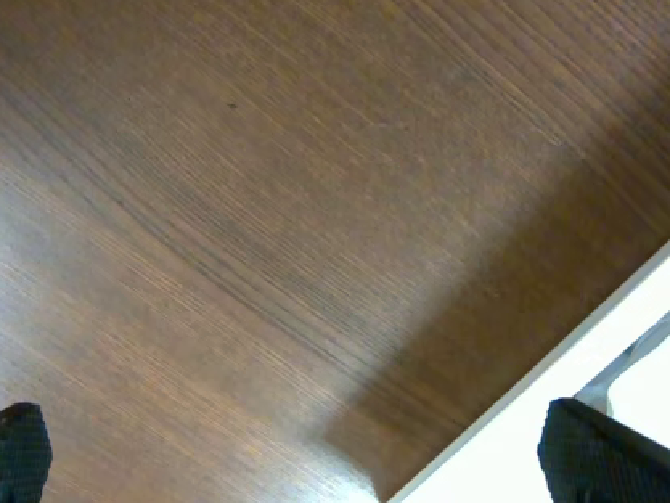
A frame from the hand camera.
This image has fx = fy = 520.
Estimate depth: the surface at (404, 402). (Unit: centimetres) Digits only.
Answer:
30.3
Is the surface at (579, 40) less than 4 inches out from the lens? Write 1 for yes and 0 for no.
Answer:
0
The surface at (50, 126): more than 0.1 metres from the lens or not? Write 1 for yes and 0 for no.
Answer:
1
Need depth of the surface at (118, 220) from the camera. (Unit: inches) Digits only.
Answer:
10.7
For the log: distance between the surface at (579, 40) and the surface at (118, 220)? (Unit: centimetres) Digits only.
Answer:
24.0
